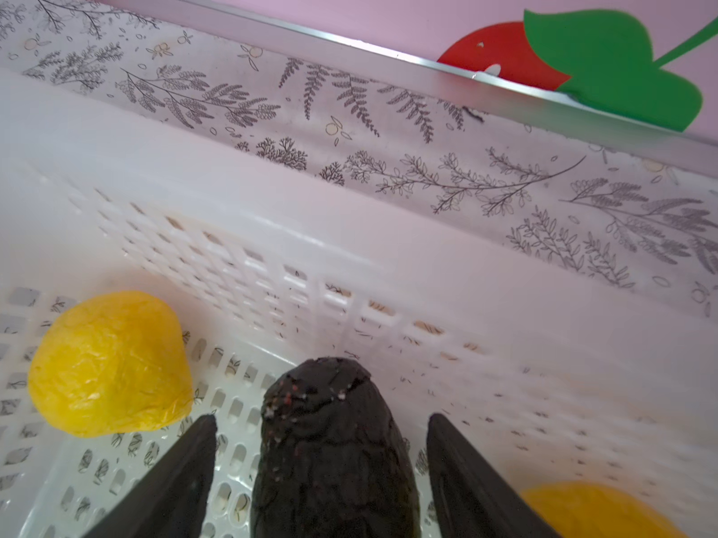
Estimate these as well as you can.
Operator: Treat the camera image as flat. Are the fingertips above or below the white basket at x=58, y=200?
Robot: below
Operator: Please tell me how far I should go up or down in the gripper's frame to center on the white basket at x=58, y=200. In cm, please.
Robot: 6.1 up
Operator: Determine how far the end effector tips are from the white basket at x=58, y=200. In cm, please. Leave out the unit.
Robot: 10.6
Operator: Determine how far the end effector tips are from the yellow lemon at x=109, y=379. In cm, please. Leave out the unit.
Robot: 7.3
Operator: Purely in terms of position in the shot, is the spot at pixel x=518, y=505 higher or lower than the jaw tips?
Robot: lower
